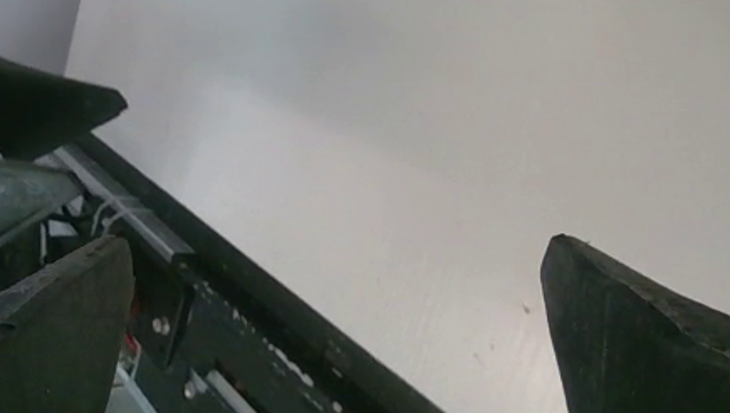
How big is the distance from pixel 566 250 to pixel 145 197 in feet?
1.721

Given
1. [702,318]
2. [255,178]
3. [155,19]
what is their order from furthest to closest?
[155,19] → [255,178] → [702,318]

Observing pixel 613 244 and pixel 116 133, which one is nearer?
pixel 613 244

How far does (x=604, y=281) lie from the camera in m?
0.118

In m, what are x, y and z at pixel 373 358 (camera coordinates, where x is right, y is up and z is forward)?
(0.004, -0.086, 0.416)

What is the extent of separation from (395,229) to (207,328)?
0.645 ft

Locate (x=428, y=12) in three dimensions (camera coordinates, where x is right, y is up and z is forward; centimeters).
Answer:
(3.4, 10.4, 38.6)

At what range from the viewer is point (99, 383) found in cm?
12.8

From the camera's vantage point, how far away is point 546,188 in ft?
1.094

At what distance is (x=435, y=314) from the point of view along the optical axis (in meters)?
0.378

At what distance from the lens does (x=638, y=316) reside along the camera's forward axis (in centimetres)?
10.5

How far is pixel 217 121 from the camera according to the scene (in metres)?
0.530

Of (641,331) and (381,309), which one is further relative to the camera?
(381,309)

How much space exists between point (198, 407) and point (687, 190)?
0.372m

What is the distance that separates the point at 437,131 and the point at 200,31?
0.256 metres

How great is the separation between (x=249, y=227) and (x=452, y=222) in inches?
6.89

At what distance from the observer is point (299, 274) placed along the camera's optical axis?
1.496ft

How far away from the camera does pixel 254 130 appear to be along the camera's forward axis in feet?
1.630

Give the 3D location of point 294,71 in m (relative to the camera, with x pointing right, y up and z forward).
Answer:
(-0.046, 0.088, 0.466)

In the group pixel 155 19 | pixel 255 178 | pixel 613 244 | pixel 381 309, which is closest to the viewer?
pixel 613 244

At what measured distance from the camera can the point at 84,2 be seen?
2.335 feet

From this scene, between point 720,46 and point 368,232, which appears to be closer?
point 720,46

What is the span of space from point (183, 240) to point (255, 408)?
15.3 centimetres
